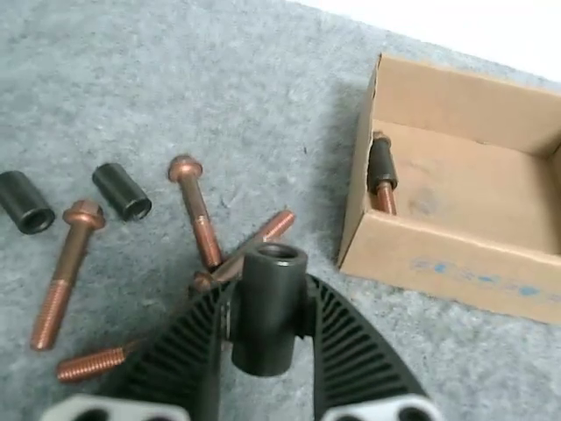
Input: Could you tell me how long the black sleeve at (263,316) is in the real world (cm)? A rough figure will do.
Output: about 4 cm
Input: What's the length of the vector from the black sleeve at (263,316) to the crossed bolts at (198,211) (cm)? A rough figure will do.
Output: about 12 cm
Input: Please check if the black sleeve at (263,316)'s width goes beyond 0.89 cm. Reply YES or NO.
Output: YES
Input: Quick one: the black sleeve at (263,316) or the crossed bolts at (198,211), which is farther out from the camera?
Output: the crossed bolts
